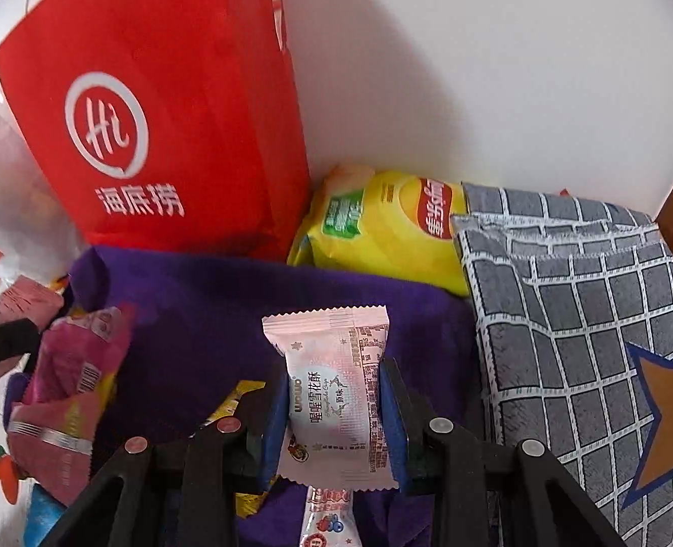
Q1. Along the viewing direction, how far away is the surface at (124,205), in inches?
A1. 7.9 in

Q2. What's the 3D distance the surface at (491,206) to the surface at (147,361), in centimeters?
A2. 29.6 cm

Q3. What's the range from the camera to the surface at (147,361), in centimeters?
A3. 20.4 cm

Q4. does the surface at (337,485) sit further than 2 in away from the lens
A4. yes

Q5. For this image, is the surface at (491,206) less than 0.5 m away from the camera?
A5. yes

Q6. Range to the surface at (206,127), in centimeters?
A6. 14.4 cm

